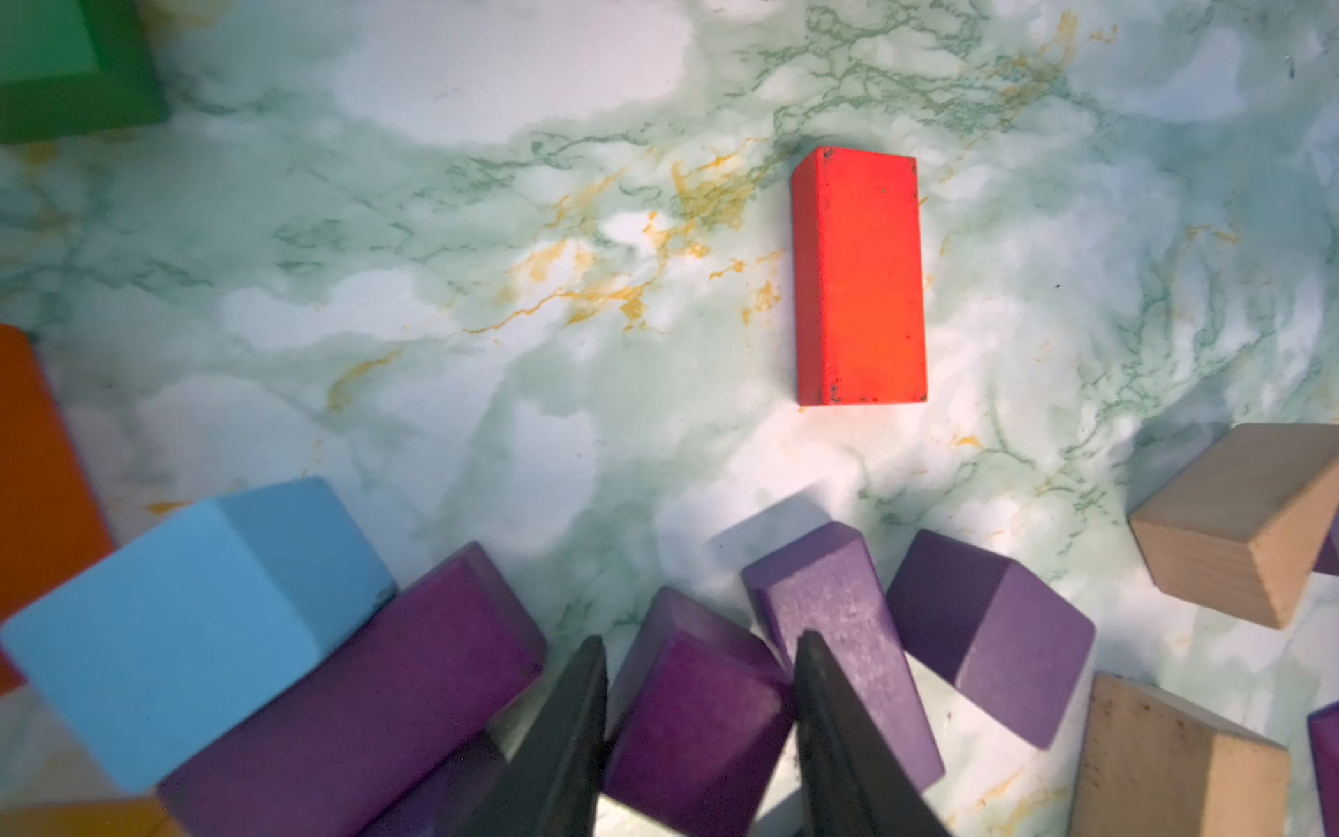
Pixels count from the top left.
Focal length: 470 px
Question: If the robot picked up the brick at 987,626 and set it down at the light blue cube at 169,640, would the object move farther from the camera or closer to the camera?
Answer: closer

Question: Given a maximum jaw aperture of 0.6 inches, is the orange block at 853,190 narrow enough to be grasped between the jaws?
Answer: No.

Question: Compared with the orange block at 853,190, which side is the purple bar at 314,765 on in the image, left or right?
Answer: left

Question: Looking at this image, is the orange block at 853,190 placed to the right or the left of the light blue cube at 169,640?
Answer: right

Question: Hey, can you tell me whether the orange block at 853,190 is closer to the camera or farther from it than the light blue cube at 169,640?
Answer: farther

